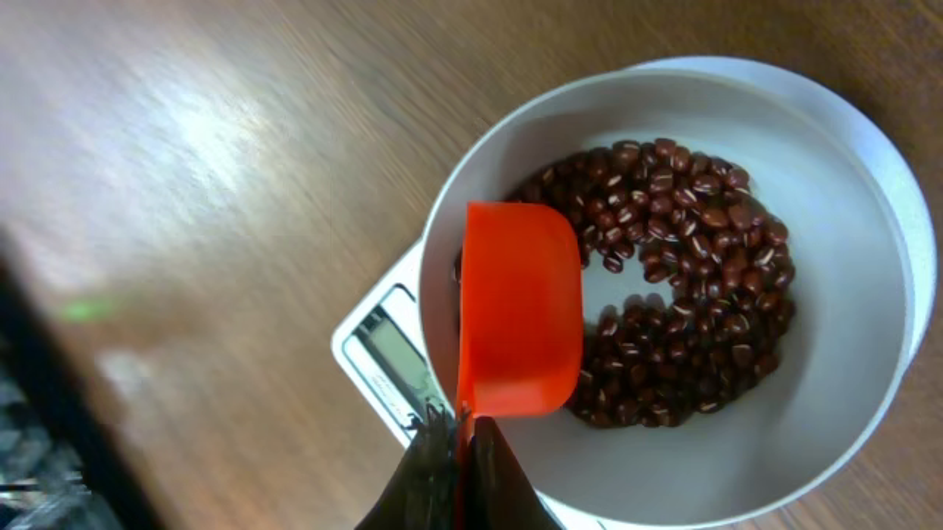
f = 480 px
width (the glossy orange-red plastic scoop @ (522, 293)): 29 millimeters
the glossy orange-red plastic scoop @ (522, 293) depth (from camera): 108 millimeters
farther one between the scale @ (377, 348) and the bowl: the scale
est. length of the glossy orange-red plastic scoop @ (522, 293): 51 millimeters
